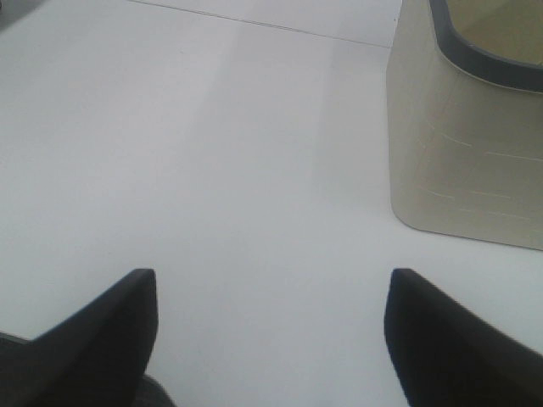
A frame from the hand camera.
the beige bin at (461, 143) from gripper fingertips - 10.8 inches
